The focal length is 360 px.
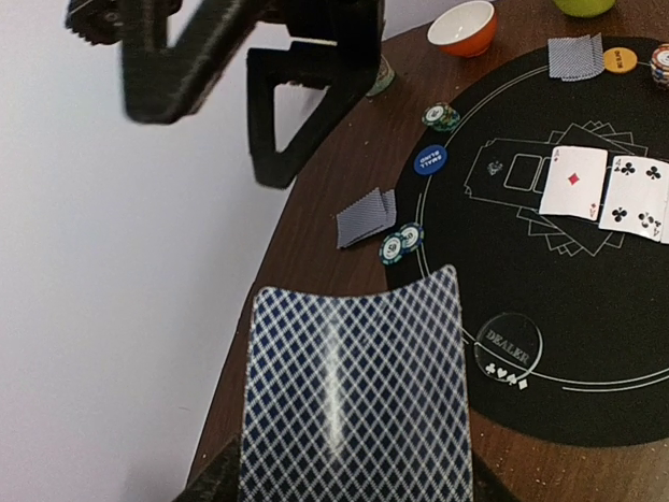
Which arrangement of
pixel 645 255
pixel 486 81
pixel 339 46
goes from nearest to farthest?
pixel 339 46
pixel 645 255
pixel 486 81

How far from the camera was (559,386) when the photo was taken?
0.237 metres

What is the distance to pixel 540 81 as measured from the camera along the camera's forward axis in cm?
37.4

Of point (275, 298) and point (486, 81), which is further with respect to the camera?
point (486, 81)

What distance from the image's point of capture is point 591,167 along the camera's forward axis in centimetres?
28.7

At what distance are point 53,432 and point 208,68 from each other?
1.999 ft

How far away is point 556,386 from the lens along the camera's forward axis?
9.39 inches

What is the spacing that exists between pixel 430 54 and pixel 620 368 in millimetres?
570

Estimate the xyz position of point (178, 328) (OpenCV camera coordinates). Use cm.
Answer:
(-25.5, 12.4, 54.1)

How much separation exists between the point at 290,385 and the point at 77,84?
1.910 feet

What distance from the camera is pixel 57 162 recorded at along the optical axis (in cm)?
41.1

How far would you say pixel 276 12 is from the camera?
0.156 m

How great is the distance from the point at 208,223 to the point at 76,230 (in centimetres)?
21.8

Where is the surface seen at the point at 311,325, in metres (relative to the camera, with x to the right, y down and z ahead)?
(-0.006, 0.020, 0.097)

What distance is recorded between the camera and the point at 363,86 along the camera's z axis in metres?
0.162

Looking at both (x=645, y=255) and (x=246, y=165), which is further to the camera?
(x=246, y=165)

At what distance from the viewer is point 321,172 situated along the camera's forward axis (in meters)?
0.625

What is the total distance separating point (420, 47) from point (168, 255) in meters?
0.580

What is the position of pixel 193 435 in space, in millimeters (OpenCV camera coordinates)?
(-252, 323, 547)

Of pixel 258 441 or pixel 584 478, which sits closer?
pixel 258 441

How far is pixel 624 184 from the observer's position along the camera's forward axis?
10.06 inches

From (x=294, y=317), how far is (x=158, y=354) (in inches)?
20.48

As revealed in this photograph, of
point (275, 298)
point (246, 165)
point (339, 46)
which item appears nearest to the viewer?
point (275, 298)
